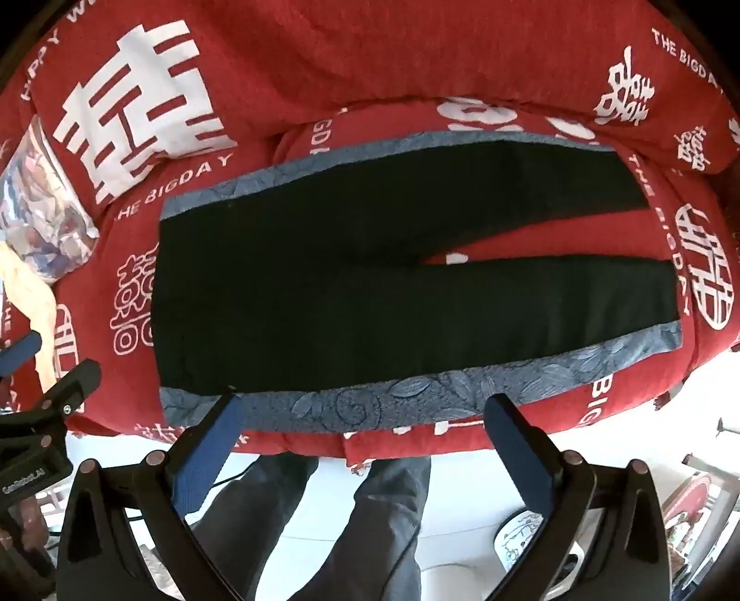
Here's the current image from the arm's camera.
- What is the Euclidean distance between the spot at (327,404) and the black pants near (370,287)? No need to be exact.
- 14 centimetres.
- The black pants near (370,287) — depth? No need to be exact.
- 30 centimetres.
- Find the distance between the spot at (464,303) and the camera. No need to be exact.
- 29 centimetres.
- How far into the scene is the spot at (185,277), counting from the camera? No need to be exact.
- 34 centimetres.
